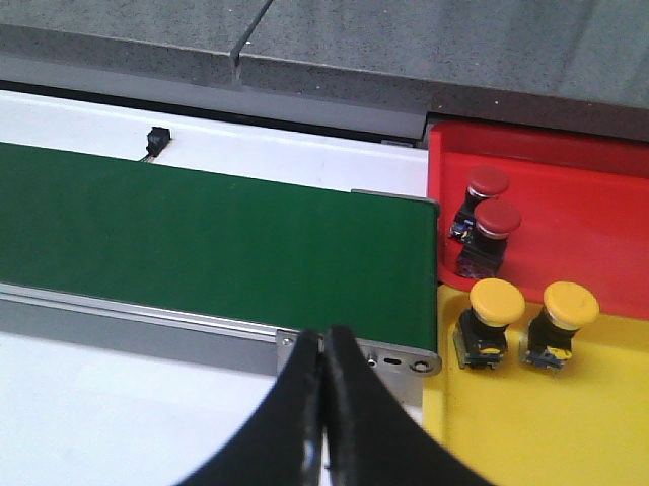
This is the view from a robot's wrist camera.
**Taking point (276, 385) as the reference, how far behind it is point (105, 434) in depth? Roughly is fine.**
Around 11 inches

**Camera-to-point (283, 245) range? Roughly is fine.**
Around 16 inches

**From this vantage point, how far off is point (586, 264)? Roughly is fine.**
Around 19 inches

**camera distance: point (367, 243) less than point (51, 65)?**
Yes

